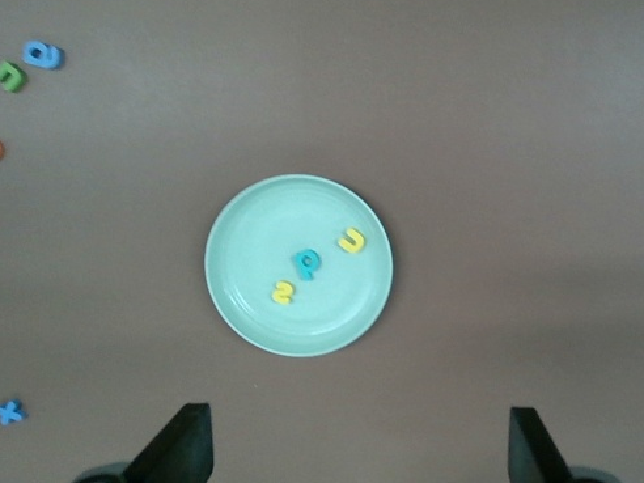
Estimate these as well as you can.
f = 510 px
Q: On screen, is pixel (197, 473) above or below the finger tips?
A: Below.
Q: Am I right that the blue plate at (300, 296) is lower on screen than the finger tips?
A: No.
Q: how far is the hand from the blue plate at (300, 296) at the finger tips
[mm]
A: 411 mm.
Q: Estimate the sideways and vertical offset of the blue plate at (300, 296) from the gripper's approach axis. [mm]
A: Left 94 mm; down 56 mm.
